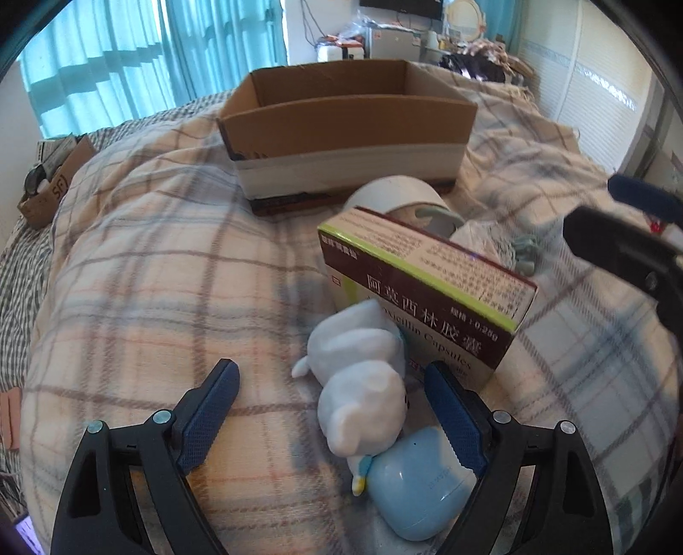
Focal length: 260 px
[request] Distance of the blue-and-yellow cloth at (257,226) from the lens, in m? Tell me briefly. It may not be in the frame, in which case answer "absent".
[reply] absent
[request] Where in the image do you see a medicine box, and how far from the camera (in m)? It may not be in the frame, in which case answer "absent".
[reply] (427,295), 0.094 m
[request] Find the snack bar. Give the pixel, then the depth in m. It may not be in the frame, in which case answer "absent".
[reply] absent
